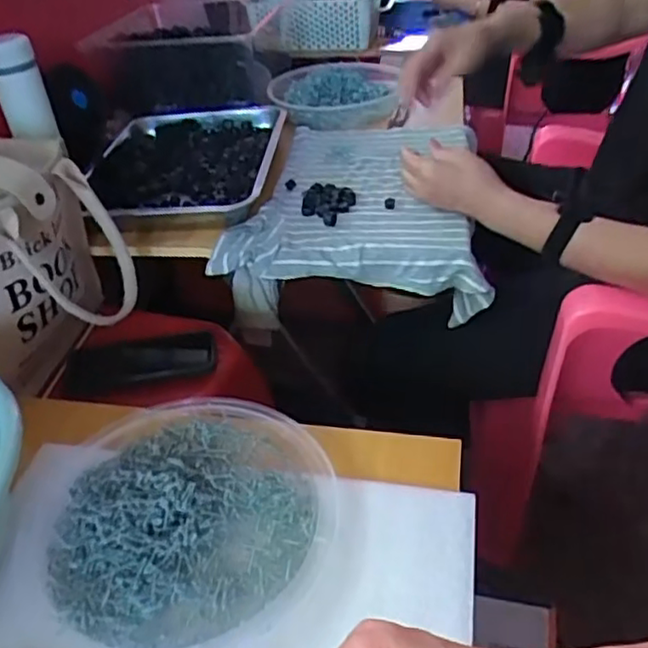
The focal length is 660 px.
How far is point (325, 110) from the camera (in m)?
0.99
